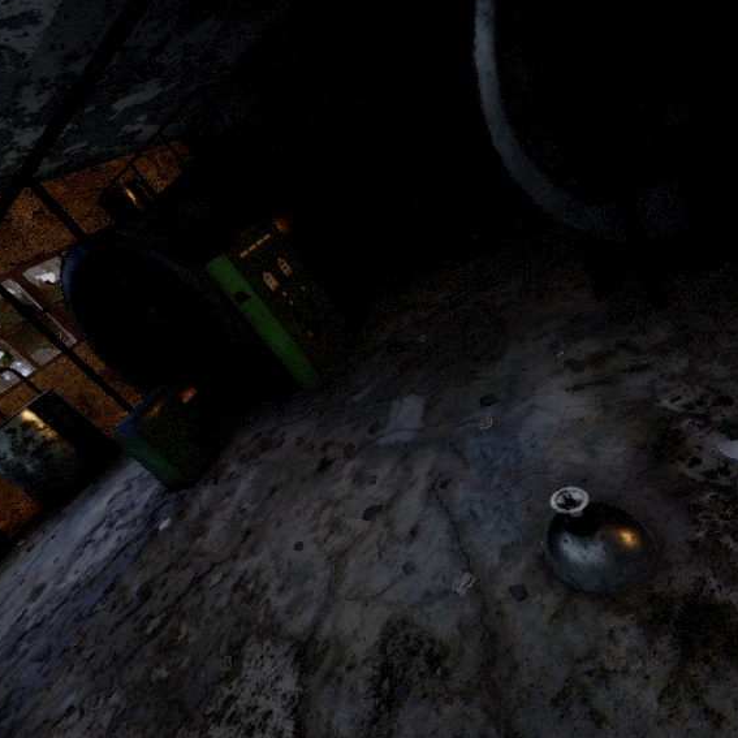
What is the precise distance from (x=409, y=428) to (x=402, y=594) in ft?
5.75

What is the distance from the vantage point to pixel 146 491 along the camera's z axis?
745 cm

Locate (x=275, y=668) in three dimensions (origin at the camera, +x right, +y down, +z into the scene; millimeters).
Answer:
(-673, 2155, 3106)

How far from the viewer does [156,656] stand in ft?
12.9

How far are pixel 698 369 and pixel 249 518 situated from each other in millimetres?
4533

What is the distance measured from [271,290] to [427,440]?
10.8 feet

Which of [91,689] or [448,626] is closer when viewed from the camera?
[448,626]

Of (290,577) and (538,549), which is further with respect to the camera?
(290,577)

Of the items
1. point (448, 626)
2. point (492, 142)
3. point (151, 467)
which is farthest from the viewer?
point (151, 467)

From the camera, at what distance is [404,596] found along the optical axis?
2946 millimetres

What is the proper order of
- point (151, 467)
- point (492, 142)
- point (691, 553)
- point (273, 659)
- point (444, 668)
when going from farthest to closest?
point (151, 467) → point (492, 142) → point (273, 659) → point (444, 668) → point (691, 553)

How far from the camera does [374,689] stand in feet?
8.49

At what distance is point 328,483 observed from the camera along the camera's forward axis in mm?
4503

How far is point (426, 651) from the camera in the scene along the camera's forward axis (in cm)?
258

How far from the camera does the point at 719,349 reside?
300 cm

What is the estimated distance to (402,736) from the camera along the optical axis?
2.31 m

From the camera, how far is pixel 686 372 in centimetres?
301

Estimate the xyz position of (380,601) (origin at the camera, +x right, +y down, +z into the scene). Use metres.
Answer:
(0.09, 1.65, 3.02)

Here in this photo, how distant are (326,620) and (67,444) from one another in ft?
30.5

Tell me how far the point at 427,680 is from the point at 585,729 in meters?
0.85

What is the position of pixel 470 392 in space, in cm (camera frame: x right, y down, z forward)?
(106, 23, 432)

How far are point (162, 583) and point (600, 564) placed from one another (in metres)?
4.63

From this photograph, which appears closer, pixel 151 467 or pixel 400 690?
pixel 400 690
